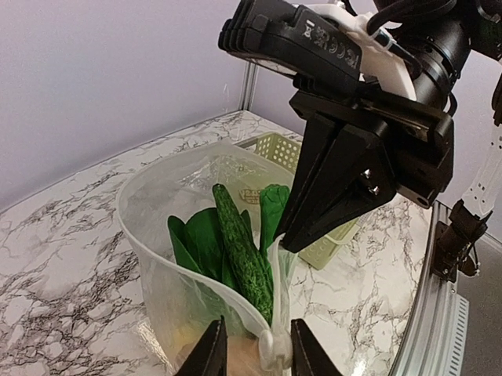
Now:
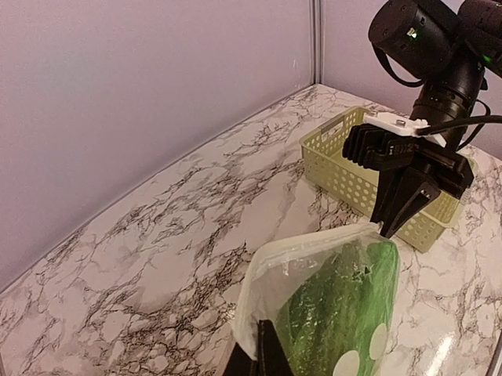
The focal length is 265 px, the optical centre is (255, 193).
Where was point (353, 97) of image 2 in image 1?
[276, 126]
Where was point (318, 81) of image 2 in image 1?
[245, 108]
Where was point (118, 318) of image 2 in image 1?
[21, 303]
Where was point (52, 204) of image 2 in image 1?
out of view
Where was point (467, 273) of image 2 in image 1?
[364, 292]
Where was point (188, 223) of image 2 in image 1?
[97, 221]
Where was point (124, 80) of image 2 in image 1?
[62, 76]
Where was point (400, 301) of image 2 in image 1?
[291, 312]
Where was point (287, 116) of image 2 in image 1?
[208, 135]
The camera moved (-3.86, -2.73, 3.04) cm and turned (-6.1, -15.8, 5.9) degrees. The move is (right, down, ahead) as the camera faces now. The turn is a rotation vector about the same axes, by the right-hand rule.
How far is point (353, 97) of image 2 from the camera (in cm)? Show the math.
Same point in image 1: (276, 126)
Lens distortion: too large to triangulate
Estimated depth ≈ 74.1 cm
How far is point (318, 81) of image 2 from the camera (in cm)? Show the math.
Same point in image 1: (245, 108)
Lens distortion: too large to triangulate
Estimated depth ≈ 84.7 cm
